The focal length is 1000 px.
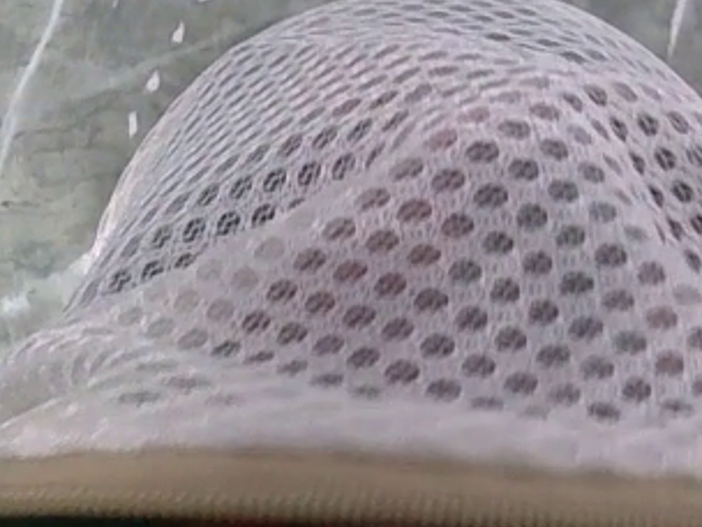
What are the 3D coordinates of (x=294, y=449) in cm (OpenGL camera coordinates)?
(-0.5, -1.7, -9.2)

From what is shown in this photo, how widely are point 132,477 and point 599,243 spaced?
0.054m

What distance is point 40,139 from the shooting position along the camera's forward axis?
7.67 inches

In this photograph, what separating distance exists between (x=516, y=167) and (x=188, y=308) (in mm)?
39

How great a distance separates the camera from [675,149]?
0.124m

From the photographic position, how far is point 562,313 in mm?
104

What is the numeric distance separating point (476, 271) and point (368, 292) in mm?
12

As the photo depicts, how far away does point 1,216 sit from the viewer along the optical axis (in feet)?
0.648

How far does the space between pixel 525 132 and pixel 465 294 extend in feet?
0.069

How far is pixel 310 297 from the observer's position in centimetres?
10.7

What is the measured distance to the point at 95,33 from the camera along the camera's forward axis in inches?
7.55

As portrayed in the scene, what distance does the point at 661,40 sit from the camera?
8.64 inches

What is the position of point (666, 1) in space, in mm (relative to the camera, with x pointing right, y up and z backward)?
(68, 56, -217)

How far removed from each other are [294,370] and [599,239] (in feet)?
0.118

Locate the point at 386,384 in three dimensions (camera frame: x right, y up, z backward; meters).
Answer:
(0.004, -0.012, -0.100)

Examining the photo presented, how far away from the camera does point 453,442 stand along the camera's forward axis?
9.4cm

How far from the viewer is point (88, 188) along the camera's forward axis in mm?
200
